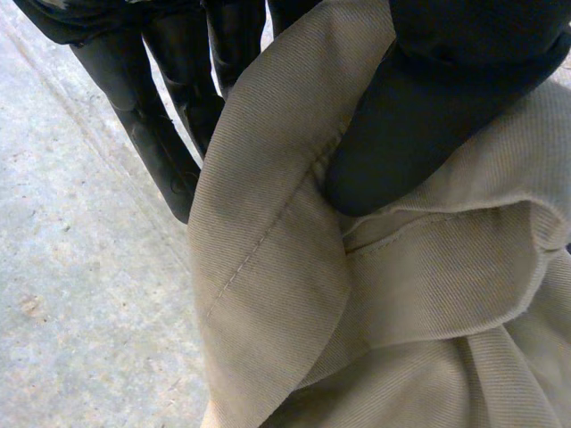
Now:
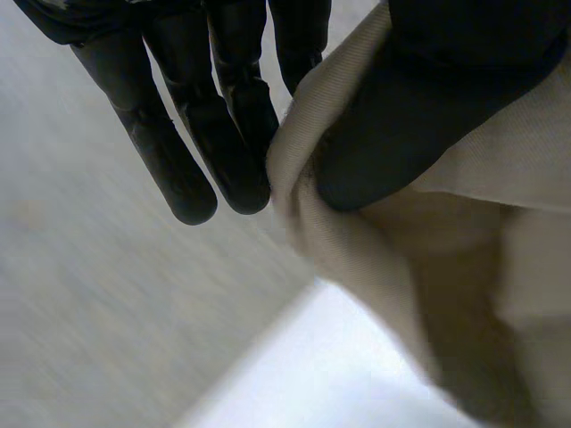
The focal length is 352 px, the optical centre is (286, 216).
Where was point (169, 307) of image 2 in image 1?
[149, 395]
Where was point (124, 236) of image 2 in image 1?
[116, 328]
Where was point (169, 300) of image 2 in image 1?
[150, 388]
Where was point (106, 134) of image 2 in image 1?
[111, 237]
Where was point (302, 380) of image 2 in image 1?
out of view
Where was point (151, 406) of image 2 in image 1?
out of view
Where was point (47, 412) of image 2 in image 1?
out of view
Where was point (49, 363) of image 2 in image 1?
out of view
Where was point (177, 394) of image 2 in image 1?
out of view
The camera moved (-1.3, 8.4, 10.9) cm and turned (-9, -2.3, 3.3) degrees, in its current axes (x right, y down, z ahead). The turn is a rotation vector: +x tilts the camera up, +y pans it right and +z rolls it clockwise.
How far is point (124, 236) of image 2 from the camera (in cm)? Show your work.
In image 1: (116, 328)
Lens distortion: small
Corrected for the turn = (116, 328) rotated by (9, 2.3, -3.3) degrees = (144, 277)
Parallax in y = 277 − 236 = 41 px
Pixels from centre = 277 − 216 = 61 px
Depth = (focal length × move down − pixels from centre × move ahead) ÷ parallax = (352 × 8.4 − 61 × 10.9) ÷ 41 = (2956.8 − 664.9) ÷ 41 = 2291.9 ÷ 41 = 55.9 cm
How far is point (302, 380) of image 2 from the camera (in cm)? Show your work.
In image 1: out of view, so can't triangulate
Depth ≈ 45.3 cm
